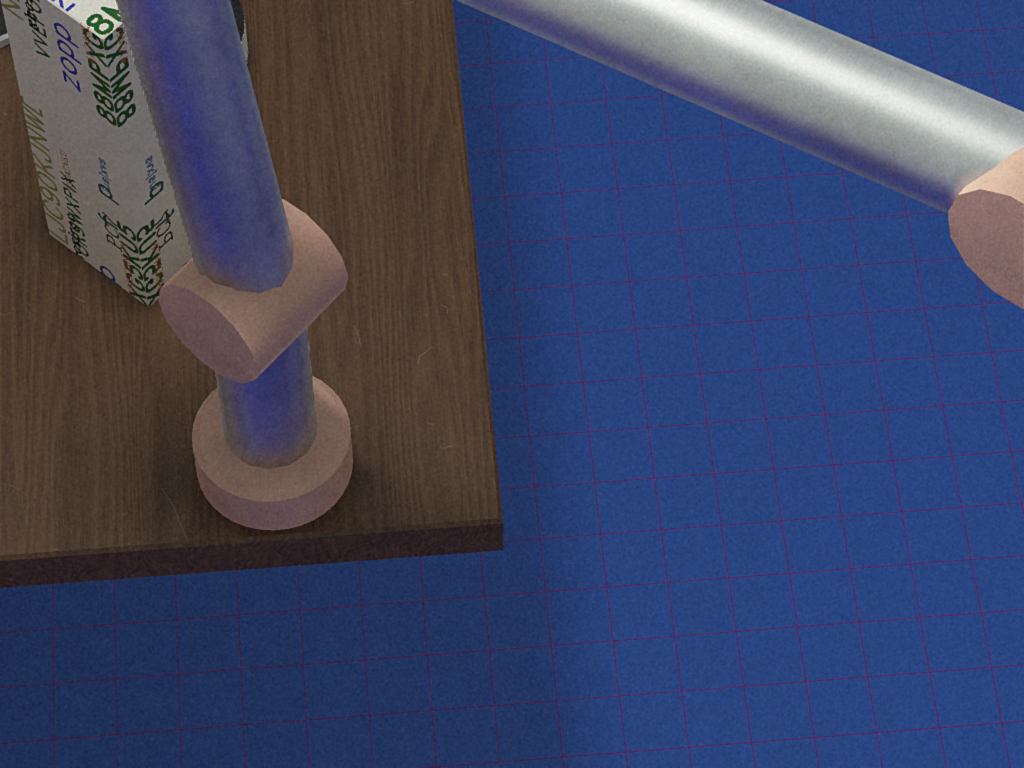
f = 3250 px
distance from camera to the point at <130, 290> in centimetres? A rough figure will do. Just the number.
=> 165
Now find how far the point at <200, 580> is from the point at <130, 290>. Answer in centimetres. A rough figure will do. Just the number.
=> 70
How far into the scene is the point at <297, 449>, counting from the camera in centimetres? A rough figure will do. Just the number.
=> 155
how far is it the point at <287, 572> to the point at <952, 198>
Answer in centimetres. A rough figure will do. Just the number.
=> 122
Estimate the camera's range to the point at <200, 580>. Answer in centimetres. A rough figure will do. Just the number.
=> 232
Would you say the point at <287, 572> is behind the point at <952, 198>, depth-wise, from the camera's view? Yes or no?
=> yes
